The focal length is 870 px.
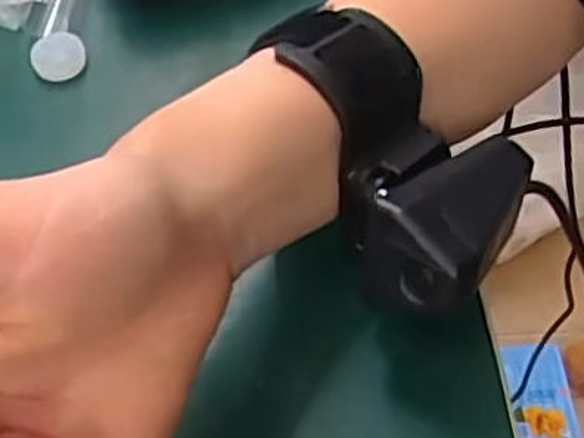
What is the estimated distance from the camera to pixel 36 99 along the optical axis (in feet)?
1.125

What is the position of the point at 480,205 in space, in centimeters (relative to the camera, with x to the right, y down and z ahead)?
(5.2, -0.4, 24.3)

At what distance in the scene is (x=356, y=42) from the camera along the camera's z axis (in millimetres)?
251

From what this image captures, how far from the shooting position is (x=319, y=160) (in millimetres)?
239

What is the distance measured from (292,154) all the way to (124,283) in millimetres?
71

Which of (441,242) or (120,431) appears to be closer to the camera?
(120,431)

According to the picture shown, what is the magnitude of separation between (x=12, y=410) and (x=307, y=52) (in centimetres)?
12.3

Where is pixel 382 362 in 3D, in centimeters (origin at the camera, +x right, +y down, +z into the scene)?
(2.8, 4.4, 27.1)

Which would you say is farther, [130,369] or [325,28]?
[325,28]

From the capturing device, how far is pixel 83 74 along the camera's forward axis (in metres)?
0.347

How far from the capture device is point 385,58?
253 mm

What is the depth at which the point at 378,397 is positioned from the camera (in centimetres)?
26.5

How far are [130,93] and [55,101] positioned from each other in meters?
0.030

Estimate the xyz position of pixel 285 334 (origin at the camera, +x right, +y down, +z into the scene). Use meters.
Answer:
(-0.002, 0.035, 0.270)

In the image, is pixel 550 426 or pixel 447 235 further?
pixel 550 426

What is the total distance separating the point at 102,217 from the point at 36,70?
0.618 feet

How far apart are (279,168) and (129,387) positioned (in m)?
0.070

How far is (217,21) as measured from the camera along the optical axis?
14.36 inches

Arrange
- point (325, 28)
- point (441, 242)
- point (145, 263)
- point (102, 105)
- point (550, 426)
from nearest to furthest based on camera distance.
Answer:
point (145, 263), point (441, 242), point (325, 28), point (102, 105), point (550, 426)

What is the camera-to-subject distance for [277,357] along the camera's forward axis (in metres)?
0.268

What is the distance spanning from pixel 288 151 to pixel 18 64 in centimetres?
16.6

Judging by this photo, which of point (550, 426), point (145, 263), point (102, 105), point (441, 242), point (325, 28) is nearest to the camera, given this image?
point (145, 263)

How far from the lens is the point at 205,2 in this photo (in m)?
0.364
